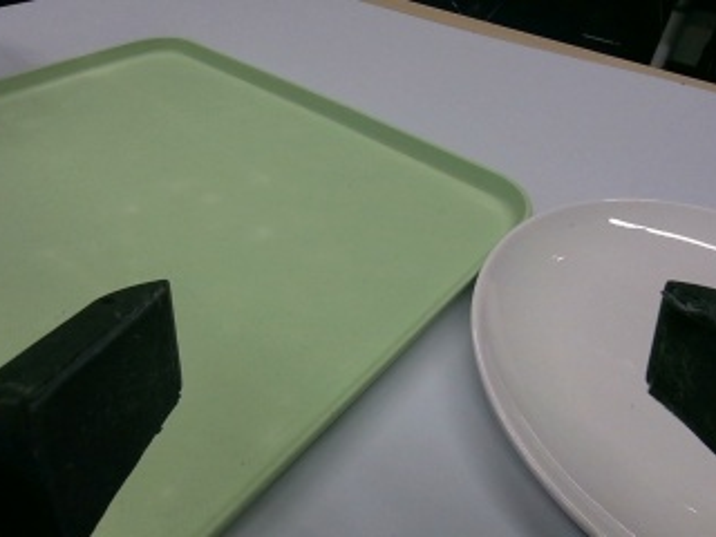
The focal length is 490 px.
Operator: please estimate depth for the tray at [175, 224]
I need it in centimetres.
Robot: 26.3
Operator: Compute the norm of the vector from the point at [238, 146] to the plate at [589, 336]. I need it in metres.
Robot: 0.238
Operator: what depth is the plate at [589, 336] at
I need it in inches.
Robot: 8.3
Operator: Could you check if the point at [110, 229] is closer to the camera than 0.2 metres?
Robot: nope
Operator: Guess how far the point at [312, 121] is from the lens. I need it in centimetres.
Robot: 34.4
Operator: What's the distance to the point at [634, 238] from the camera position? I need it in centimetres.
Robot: 25.1
